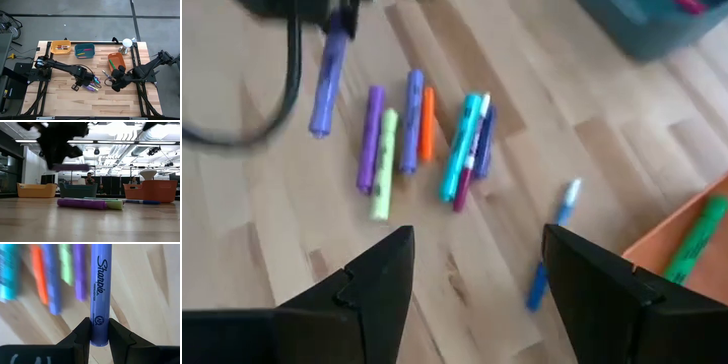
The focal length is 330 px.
The move that takes the tool tip to the green marker @ (693, 242), in its own frame, is 21.4 cm right, 10.2 cm down and 16.6 cm forward.
